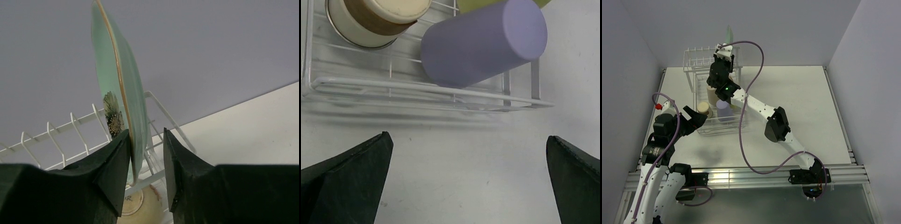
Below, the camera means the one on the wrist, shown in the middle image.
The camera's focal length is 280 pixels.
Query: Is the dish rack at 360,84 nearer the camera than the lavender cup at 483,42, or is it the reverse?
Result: The dish rack
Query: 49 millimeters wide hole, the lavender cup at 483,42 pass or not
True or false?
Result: False
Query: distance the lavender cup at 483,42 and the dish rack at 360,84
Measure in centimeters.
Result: 11.5 centimeters
